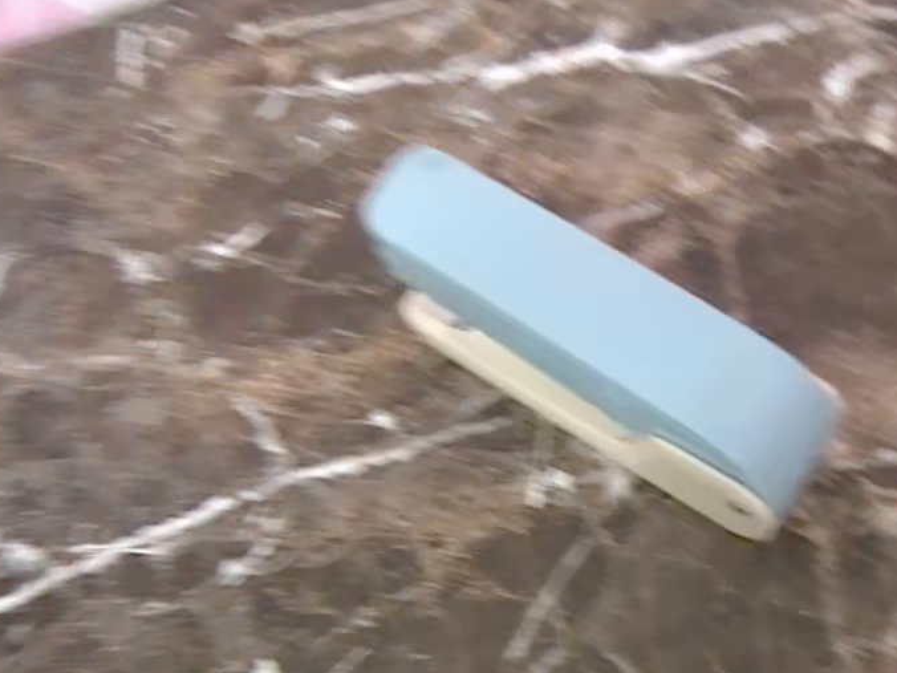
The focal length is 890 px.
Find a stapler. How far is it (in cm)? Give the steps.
Position in the image: (596, 339)
Edge pixels: (361, 206), (812, 473)
Size in the image = sqrt((812 - 361)^2 + (473 - 206)^2) = 524 px
Physical size: about 15.0 cm
Depth = focal length * physical size / size in the image = 890 * 15.0 / 524 = 25.5 cm
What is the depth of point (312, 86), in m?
0.41
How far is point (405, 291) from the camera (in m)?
0.34
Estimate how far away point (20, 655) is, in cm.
32.4
